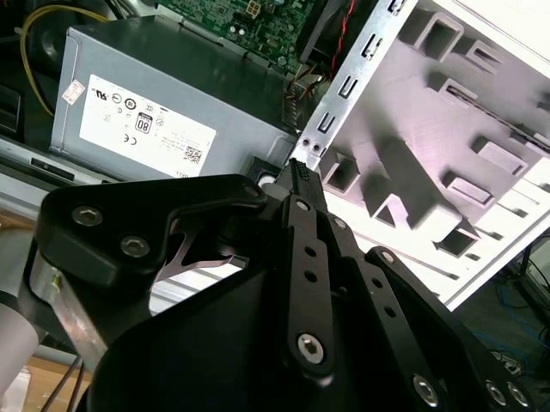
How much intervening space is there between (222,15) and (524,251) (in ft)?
4.193

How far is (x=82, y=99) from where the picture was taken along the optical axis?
200 millimetres

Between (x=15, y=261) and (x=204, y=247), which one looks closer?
(x=204, y=247)

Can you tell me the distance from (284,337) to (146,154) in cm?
18.4

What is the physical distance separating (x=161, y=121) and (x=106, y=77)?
0.038 meters

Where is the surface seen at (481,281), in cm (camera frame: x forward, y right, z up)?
(47.6, 29.3, -11.0)

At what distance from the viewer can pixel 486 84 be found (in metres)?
0.328

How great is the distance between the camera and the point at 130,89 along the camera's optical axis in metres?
0.196

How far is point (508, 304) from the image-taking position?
1606 millimetres

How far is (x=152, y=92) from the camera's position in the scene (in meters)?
0.197

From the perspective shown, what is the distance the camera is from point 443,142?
1.188ft

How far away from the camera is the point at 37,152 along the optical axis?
0.211m

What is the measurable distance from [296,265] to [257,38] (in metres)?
0.277

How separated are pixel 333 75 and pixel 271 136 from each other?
0.050m

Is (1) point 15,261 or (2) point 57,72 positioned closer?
(2) point 57,72

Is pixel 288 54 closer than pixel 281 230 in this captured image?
No

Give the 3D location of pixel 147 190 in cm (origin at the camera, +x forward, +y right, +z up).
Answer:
(9.2, -3.4, 0.4)

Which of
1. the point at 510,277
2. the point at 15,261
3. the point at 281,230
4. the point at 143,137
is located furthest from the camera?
the point at 510,277

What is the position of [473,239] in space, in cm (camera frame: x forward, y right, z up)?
(38.2, 22.7, -4.1)

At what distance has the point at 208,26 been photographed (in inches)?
11.94

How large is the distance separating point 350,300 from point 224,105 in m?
0.144

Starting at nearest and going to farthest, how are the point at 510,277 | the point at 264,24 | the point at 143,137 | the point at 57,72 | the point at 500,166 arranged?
the point at 143,137
the point at 264,24
the point at 57,72
the point at 500,166
the point at 510,277

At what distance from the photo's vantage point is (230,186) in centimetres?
11.2
